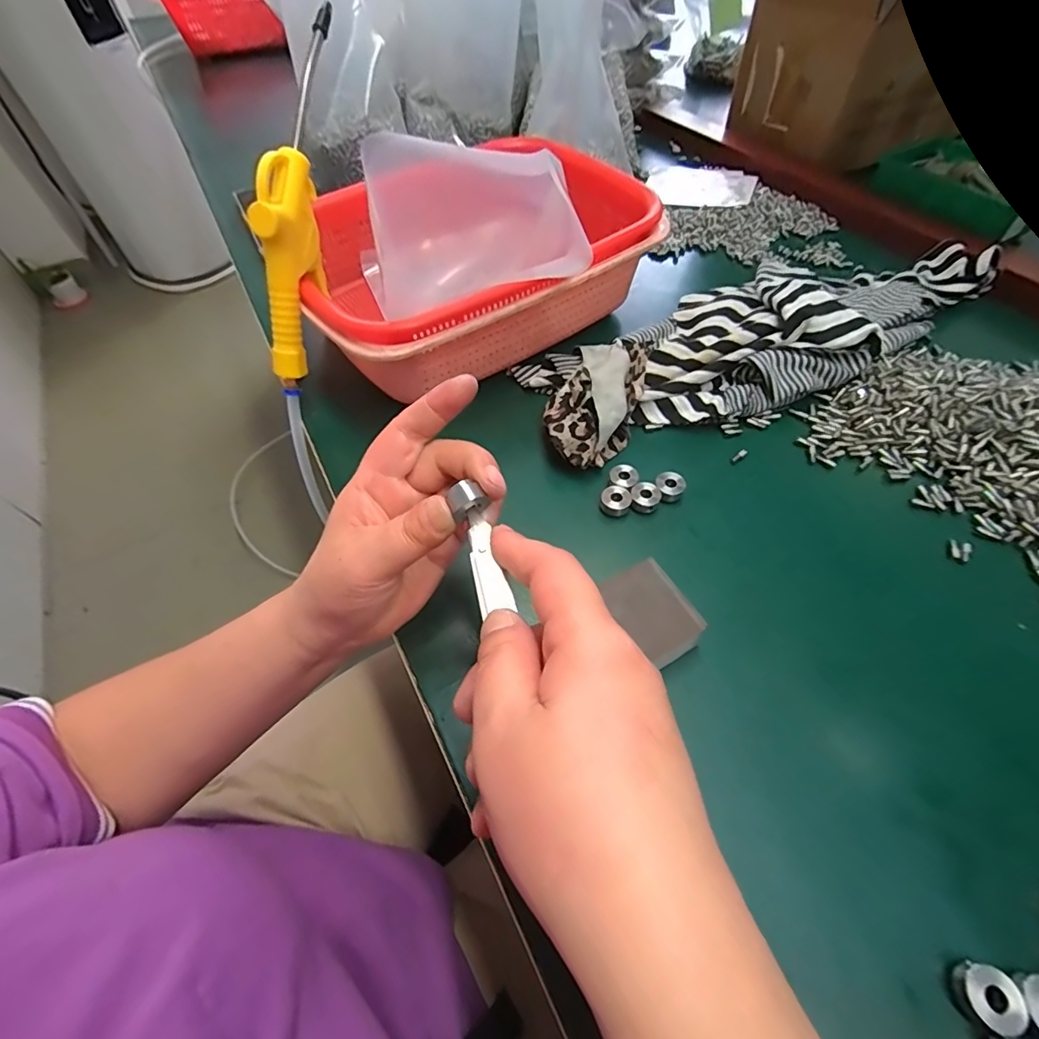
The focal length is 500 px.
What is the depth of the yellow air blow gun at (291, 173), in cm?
32.5
